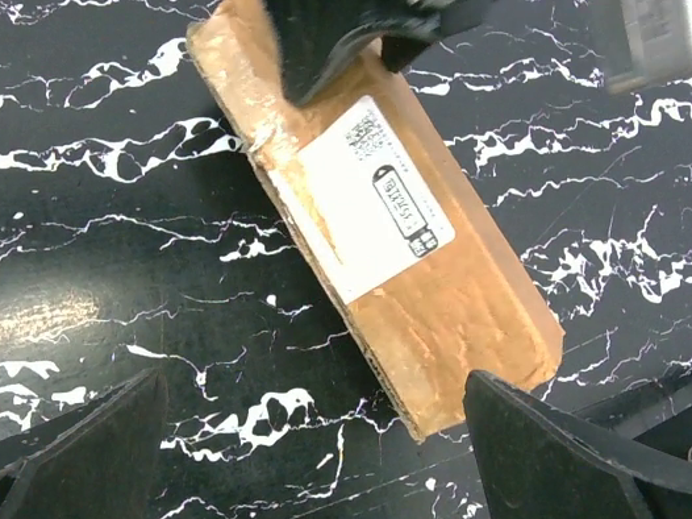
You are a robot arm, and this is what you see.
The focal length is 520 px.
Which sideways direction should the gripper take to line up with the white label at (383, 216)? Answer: right
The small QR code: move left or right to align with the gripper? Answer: left
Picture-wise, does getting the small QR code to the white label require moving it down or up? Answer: down
